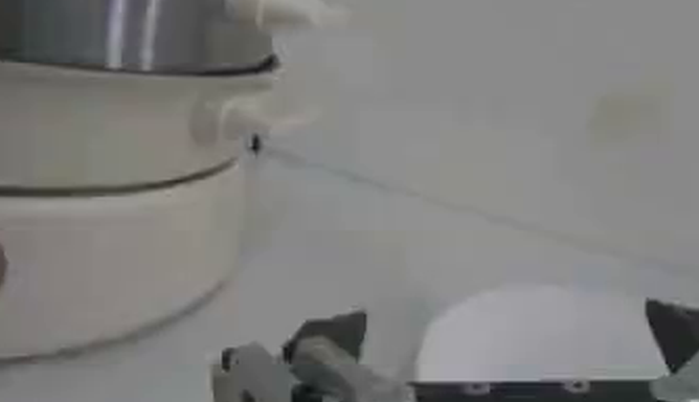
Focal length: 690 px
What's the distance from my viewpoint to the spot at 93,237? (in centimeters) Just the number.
34.9

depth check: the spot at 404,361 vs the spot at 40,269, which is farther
spot at 404,361

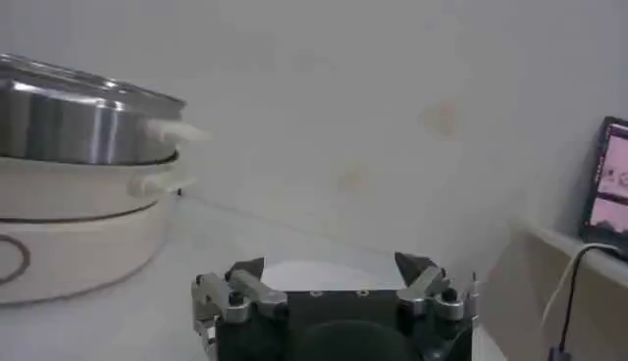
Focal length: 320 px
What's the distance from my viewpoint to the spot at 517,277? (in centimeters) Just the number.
70.2

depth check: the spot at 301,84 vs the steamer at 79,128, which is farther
spot at 301,84

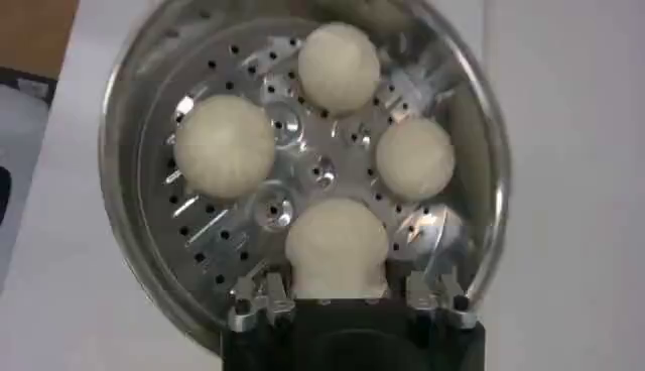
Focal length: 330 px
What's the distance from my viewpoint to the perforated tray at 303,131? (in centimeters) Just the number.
29.2

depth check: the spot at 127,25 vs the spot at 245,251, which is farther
spot at 127,25

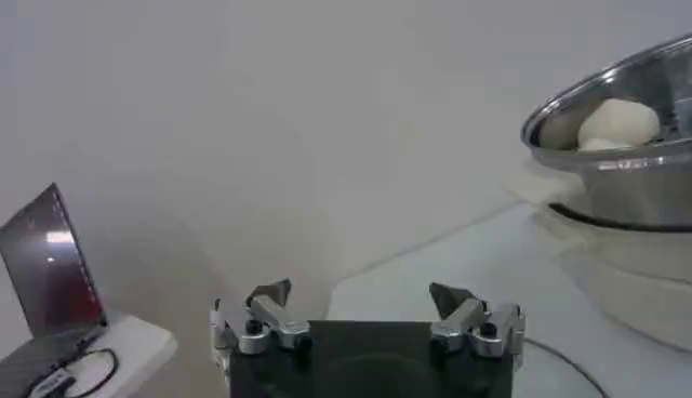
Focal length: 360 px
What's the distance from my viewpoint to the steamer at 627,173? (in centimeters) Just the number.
27.9

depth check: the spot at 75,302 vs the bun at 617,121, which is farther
spot at 75,302

